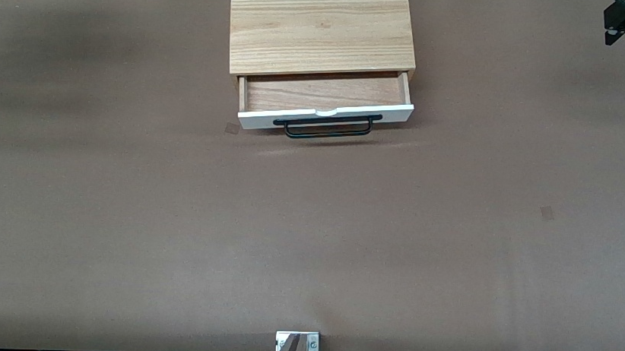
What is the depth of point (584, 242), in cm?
102.9
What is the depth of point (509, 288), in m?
0.99
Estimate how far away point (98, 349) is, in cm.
96.2
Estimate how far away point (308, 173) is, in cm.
107.7
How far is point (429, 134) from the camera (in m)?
1.11
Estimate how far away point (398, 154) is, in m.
1.09
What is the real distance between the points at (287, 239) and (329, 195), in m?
0.13
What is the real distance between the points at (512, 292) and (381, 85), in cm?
48.9
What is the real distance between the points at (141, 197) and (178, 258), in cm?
15.5
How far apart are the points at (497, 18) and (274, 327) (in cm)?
86.7
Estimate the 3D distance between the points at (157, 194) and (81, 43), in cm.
42.2
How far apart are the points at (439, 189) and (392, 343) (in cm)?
32.6
